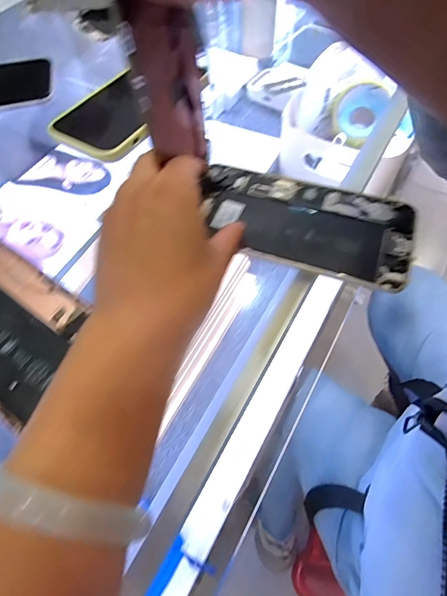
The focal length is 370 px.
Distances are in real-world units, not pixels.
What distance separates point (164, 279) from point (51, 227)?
471 millimetres

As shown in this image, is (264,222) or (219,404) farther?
(264,222)

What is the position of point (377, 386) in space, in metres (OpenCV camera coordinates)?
(0.403, 0.232, 0.976)

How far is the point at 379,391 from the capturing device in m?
0.963

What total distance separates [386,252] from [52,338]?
21.7 centimetres

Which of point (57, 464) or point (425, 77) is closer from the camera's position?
point (57, 464)

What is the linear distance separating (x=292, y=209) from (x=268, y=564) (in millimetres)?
960

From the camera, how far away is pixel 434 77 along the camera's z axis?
157 mm

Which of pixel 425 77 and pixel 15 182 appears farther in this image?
pixel 15 182

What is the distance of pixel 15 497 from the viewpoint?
4.73 inches

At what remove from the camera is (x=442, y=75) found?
156mm

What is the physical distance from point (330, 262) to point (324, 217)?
39mm

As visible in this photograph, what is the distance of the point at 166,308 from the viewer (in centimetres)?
16.5

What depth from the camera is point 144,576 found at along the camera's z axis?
16.4 cm

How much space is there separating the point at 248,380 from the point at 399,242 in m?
0.136

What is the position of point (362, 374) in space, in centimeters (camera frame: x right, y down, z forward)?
(36.9, 20.2, 98.9)

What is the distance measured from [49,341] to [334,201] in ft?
0.694

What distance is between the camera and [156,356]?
157 millimetres

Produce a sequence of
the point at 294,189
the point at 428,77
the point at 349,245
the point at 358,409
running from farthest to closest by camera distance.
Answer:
the point at 358,409 → the point at 294,189 → the point at 349,245 → the point at 428,77

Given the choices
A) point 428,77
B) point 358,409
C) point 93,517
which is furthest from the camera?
point 358,409

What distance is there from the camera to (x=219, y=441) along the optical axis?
0.214m

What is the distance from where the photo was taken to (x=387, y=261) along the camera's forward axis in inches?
9.57

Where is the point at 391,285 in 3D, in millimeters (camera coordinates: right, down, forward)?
(103, -8, 230)
